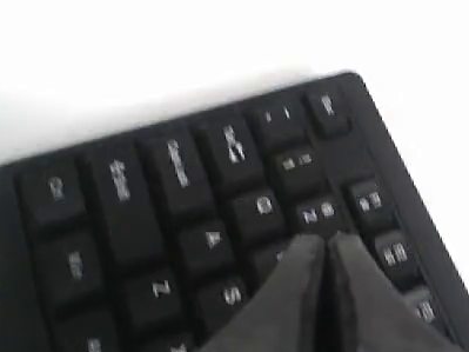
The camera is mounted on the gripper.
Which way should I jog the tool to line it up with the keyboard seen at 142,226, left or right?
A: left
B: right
A
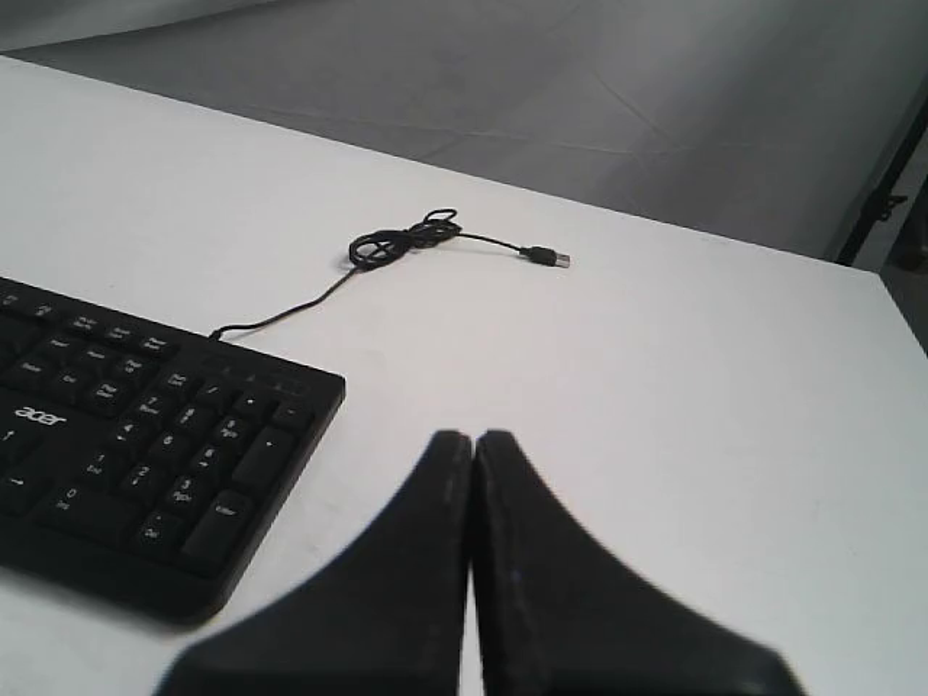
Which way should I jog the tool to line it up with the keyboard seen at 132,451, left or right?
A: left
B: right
A
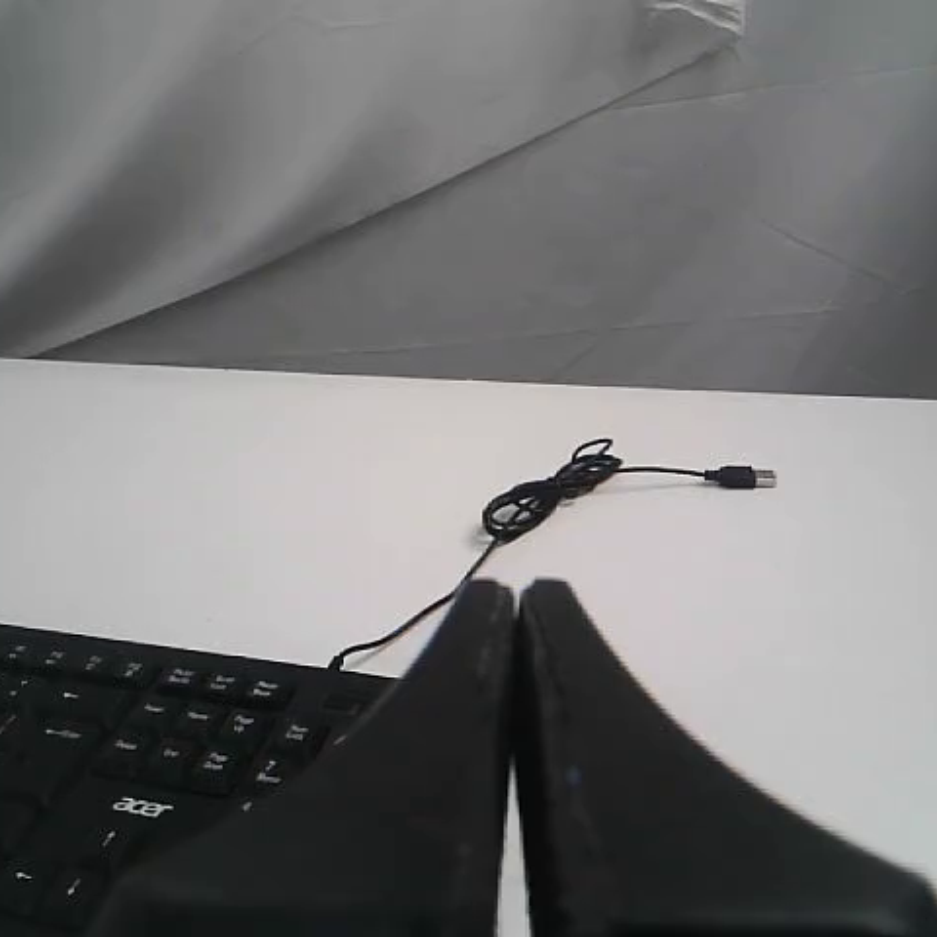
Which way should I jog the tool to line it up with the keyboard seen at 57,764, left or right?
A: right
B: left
B
